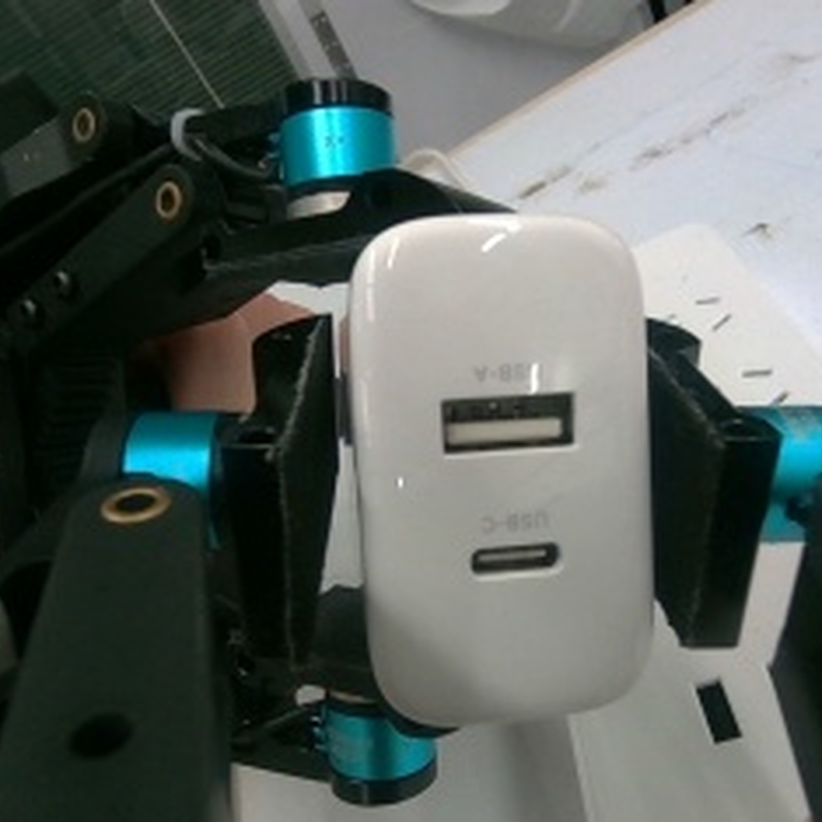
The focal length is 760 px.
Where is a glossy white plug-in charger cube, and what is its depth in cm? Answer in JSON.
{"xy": [494, 355], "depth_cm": 7.8}
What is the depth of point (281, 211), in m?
0.10
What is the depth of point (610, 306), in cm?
8.0
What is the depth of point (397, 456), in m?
0.08
